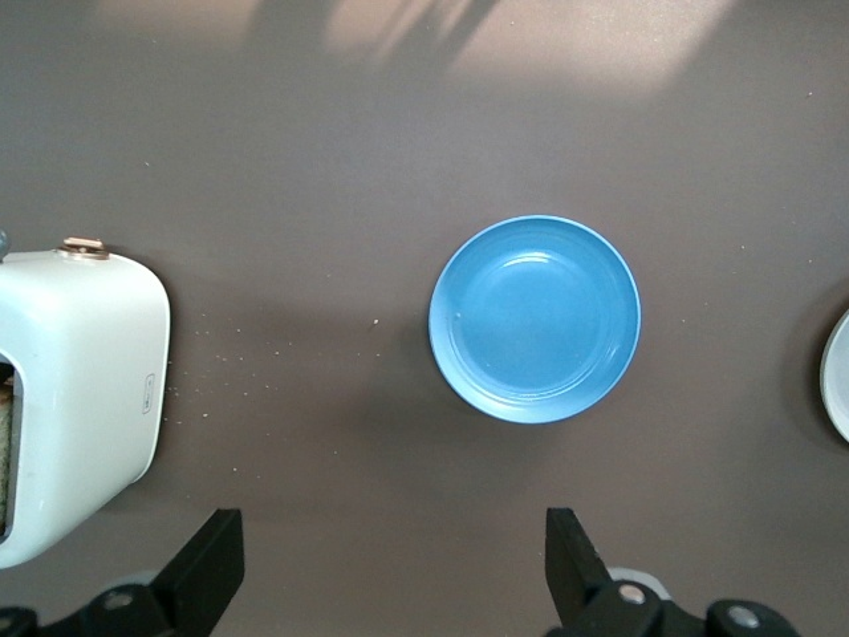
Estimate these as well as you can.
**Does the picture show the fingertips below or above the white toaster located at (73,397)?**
The fingertips appear below the white toaster located at (73,397) in the picture.

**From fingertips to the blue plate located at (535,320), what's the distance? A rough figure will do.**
Estimated at 36 centimeters.

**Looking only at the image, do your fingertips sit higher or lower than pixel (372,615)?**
The fingertips are higher in the image.

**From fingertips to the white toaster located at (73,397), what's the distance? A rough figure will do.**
Estimated at 31 centimeters.

